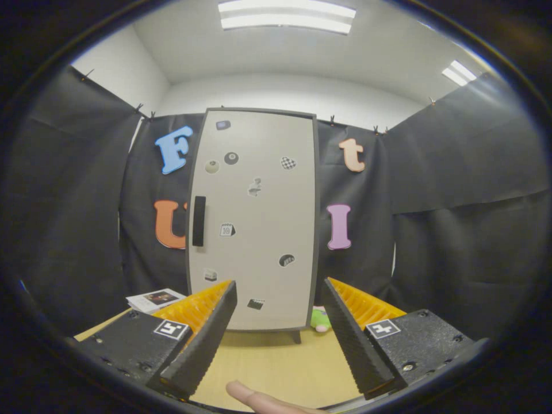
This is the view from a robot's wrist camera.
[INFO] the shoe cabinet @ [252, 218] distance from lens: 20.4 inches
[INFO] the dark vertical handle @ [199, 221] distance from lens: 19.2 inches
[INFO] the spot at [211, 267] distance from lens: 18.9 inches
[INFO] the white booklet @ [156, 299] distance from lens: 22.1 inches
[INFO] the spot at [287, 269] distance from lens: 20.0 inches
